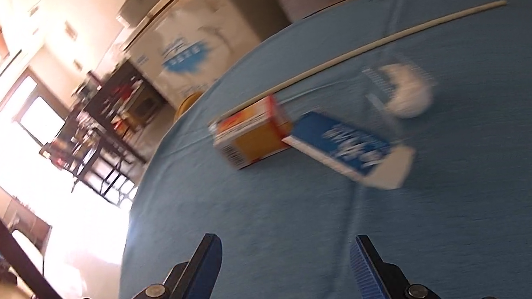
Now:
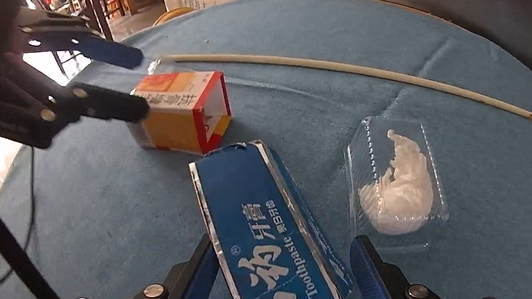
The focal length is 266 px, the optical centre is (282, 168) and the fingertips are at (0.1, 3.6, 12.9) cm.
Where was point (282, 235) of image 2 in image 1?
[352, 133]
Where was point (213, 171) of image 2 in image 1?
[303, 130]
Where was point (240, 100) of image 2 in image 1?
[289, 111]
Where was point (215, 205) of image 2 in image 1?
[314, 142]
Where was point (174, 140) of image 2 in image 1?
[263, 148]
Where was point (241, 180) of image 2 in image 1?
[320, 126]
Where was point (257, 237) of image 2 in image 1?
[339, 141]
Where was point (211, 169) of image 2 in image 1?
[301, 130]
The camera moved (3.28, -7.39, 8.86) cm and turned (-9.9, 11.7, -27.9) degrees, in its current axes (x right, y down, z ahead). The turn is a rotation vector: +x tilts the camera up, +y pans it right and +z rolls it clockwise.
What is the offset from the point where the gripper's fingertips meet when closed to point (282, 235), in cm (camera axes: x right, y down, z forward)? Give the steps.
Same point in image 1: (352, 133)
Lens distortion: small
With the camera's turn undone = (352, 133) rotated by (9.9, -11.7, 27.9) degrees = (318, 113)
Shift in y = 113 − 235 = -122 px
Pixels from centre = 113 − 168 = -55 px
Depth = (focal length × move down − pixels from centre × move ahead) ÷ shift = (266 × (-7.39) − (-55) × 8.86) ÷ (-122) = (-1965.74 − (-487.3)) ÷ (-122) = -1478.44 ÷ (-122) = 12.1 cm
Right of the camera = (x − centre x) × depth ÷ focal length = (282 − 282) × 12.1 ÷ 266 = 0.0 cm
Down from the camera = (y − centre y) × depth ÷ focal length = (235 − 168) × 12.1 ÷ 266 = 3.0 cm
Offset = (right, down, depth) − fingertips = (0.0, 3.0, 12.1) − (0.1, 3.6, 12.9) = (-0.1, -0.6, -0.8) cm
If I closed now, would that point be between the fingertips? yes
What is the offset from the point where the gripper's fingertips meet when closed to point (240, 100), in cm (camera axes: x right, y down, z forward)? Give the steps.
Same point in image 1: (289, 111)
Lens distortion: small
With the camera's turn undone = (289, 111) rotated by (9.9, -11.7, 27.9) degrees = (274, 59)
Shift in y = 59 − 100 = -41 px
Pixels from centre = 59 − 168 = -109 px
Depth = (focal length × move down − pixels from centre × move ahead) ÷ shift = (266 × (-7.39) − (-109) × 8.86) ÷ (-41) = (-1965.74 − (-965.74)) ÷ (-41) = -1000 ÷ (-41) = 24.4 cm
Right of the camera ≈ -4.0 cm
Down from the camera ≈ -6.5 cm
Offset = (right, down, depth) − fingertips = (-4.0, -6.5, 24.4) − (0.1, 3.6, 12.9) = (-4.1, -10.1, 11.5) cm
If I closed now, would that point be between the fingertips? no
